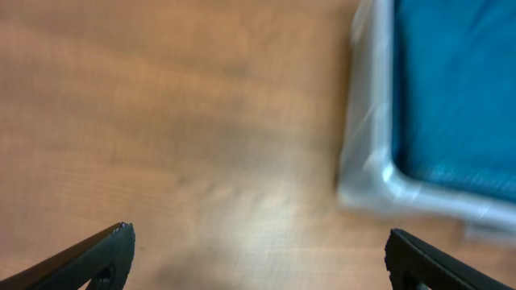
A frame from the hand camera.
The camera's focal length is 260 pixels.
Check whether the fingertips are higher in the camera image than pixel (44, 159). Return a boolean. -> false
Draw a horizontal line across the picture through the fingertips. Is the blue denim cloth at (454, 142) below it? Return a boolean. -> false
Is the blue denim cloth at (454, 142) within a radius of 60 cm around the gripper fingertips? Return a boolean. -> true
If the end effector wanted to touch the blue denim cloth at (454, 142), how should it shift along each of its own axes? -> right: 18.5 cm; down: 3.3 cm; forward: 15.2 cm
